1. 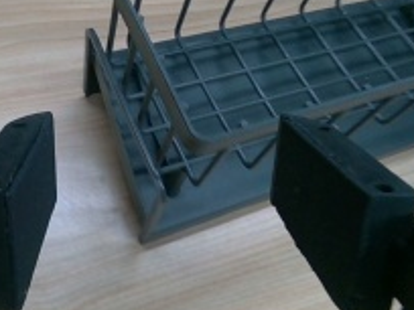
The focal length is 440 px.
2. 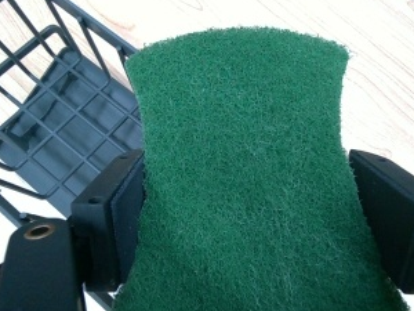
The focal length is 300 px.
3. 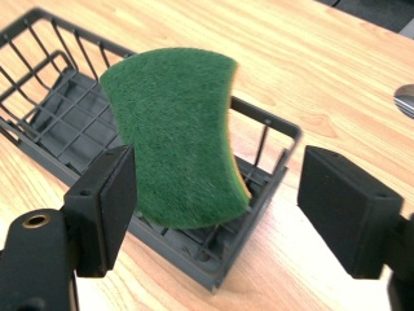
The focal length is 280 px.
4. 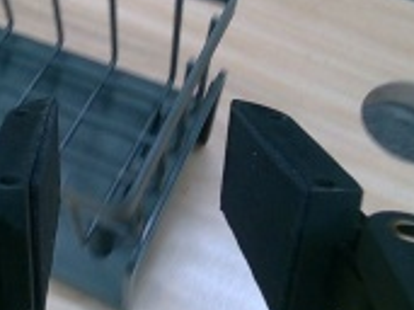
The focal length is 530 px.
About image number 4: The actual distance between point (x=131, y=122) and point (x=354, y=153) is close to 10.9 cm.
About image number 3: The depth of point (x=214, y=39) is 34.6 cm.
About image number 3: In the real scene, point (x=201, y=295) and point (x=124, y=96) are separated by 15.3 cm, point to point.
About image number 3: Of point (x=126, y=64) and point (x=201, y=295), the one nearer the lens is point (x=126, y=64).
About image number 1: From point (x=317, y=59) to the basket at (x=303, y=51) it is 1.0 cm.
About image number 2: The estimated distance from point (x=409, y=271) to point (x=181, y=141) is 6.2 cm.
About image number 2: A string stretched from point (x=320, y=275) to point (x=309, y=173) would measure 2.4 cm.
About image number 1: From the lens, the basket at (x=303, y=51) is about 29.7 cm away.
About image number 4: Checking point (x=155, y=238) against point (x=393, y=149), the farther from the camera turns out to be point (x=393, y=149).
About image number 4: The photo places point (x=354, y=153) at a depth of 27.3 cm.
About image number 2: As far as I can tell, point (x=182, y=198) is 7.6 cm from the camera.
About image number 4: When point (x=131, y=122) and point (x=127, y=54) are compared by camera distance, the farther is point (x=127, y=54).
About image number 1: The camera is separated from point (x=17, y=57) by 24.6 cm.
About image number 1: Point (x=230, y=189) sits 23.3 cm from the camera.
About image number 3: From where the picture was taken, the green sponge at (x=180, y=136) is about 15.0 cm away.
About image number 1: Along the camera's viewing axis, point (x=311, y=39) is 30.2 cm out.
